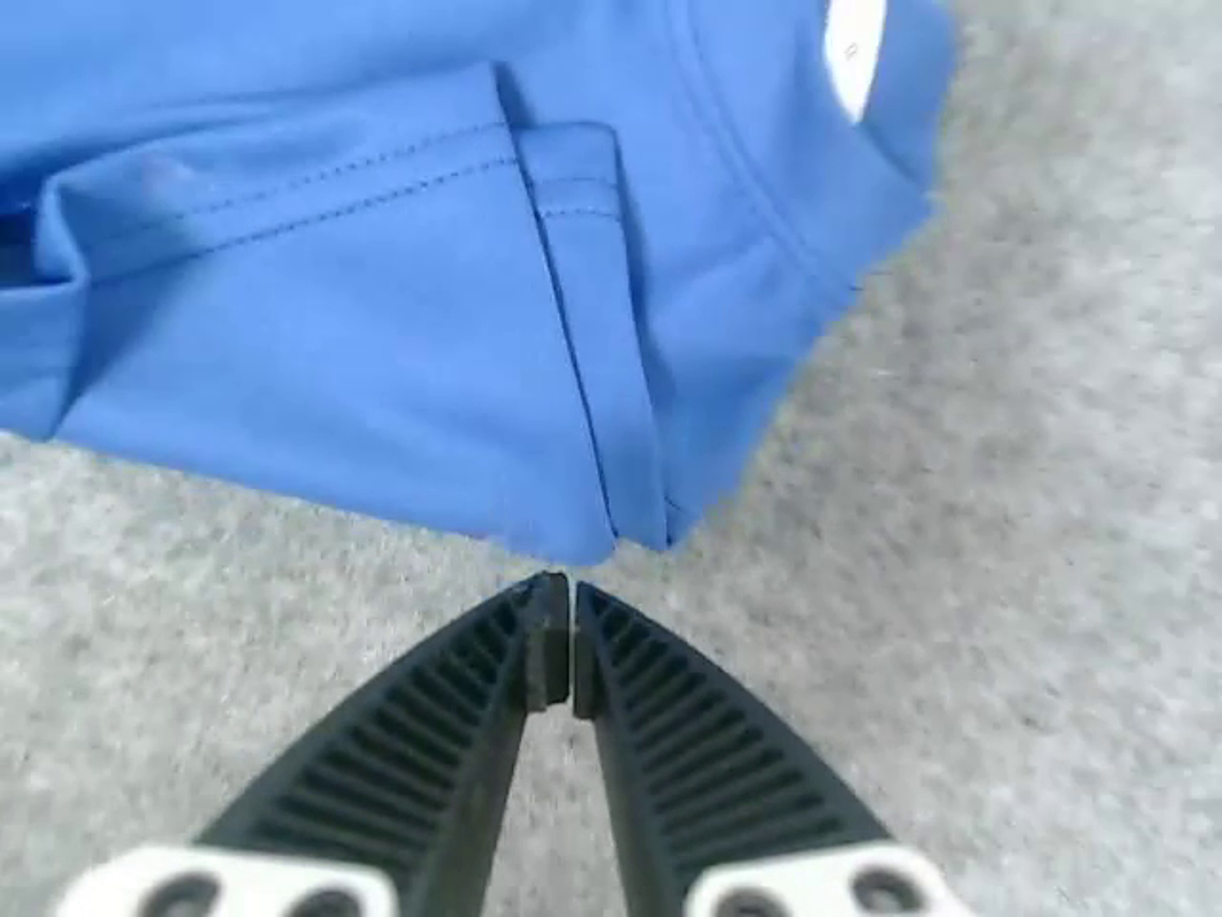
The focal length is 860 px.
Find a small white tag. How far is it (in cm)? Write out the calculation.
Pixel: (854, 46)
Edge pixels: (824, 57), (878, 61)
Apparent size = √((878 − 824)² + (61 − 57)²) = 54 px
Actual size ≈ 1.0 cm
Depth = focal length × actual size / apparent size = 860 × 1.0 / 54 = 15.9 cm
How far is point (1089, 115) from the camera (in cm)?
18.6
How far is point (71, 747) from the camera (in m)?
0.17
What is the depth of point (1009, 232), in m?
0.19
